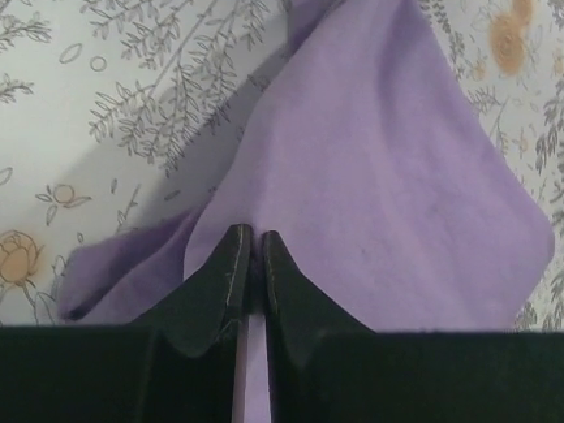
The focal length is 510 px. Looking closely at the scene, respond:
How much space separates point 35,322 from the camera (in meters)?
0.19

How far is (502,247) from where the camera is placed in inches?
11.80

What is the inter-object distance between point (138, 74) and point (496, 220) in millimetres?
212

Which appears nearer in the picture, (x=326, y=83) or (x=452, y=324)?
(x=326, y=83)

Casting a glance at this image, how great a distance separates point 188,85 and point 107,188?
0.195ft

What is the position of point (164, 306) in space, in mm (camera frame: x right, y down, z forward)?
(-20, 16, 88)

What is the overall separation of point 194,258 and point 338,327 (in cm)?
11.4

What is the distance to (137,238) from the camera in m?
0.21

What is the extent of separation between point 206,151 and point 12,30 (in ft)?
0.31

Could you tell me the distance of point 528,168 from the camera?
0.40 metres

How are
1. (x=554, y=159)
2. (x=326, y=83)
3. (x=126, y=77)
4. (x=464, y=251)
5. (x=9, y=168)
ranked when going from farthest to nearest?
1. (x=554, y=159)
2. (x=464, y=251)
3. (x=326, y=83)
4. (x=126, y=77)
5. (x=9, y=168)

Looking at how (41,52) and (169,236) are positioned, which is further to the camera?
(169,236)

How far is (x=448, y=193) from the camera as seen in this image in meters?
0.28

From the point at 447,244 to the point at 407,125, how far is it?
68 mm

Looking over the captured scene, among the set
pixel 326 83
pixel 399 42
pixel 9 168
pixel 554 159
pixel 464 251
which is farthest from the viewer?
pixel 554 159

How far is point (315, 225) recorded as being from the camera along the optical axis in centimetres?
23.2

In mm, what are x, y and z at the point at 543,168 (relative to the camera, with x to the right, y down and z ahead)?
(209, -35, 415)

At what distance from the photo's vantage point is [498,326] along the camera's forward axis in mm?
301

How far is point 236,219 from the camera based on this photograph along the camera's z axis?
189 mm

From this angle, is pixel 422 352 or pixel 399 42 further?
pixel 399 42

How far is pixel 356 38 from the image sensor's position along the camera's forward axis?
0.25m

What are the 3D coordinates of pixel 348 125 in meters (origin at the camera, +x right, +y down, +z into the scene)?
(0.032, -0.042, 0.247)

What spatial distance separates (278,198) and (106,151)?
0.07 metres
